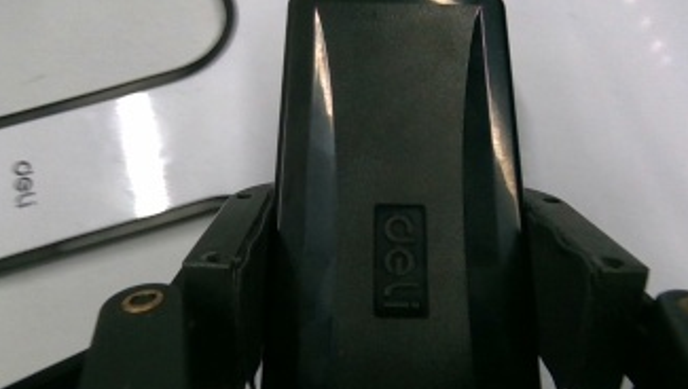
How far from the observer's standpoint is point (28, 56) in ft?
0.437

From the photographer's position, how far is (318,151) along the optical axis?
0.268 ft

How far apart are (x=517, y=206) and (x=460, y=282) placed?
0.67 inches

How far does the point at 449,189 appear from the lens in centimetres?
7.9

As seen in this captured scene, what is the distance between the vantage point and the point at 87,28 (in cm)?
13.6

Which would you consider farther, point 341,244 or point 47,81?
point 47,81

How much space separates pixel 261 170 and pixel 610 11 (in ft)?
0.371

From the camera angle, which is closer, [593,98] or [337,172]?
[337,172]

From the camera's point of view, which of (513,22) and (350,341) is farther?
(513,22)

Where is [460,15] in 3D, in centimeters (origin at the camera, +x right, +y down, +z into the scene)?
(2.3, -3.5, 8.8)

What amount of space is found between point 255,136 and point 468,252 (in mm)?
70

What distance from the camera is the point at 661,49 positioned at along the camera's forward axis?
0.132 m

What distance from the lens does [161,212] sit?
0.386 feet

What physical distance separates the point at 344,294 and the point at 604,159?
0.089m

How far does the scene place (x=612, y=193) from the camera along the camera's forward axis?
120mm

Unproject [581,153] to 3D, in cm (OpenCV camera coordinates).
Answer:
(6.4, -1.1, 12.3)

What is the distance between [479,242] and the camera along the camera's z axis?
7.7 centimetres

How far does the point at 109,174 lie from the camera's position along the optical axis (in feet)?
0.395

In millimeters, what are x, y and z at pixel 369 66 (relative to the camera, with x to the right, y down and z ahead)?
(5, -24, 86)

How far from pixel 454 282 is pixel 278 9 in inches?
3.88

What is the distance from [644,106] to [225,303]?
0.410 ft
